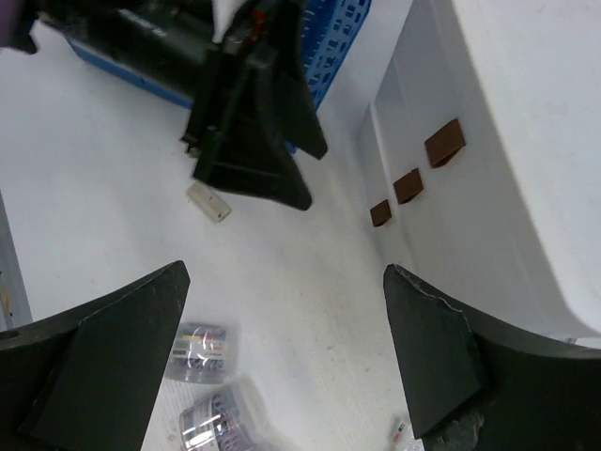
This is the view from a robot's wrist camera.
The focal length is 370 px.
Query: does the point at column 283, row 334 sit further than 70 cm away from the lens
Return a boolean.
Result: false
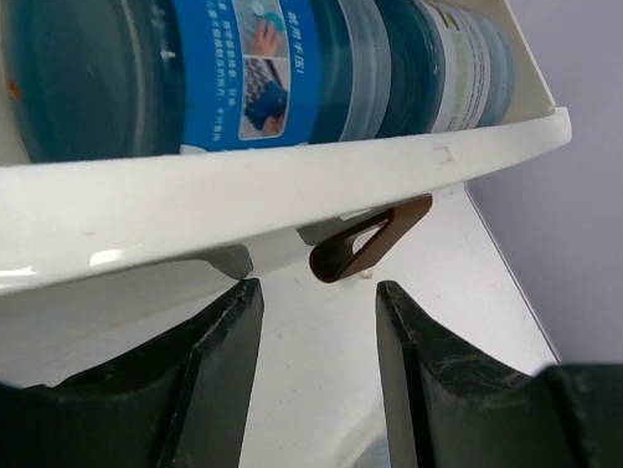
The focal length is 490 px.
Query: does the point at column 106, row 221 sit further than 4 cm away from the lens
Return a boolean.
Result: true
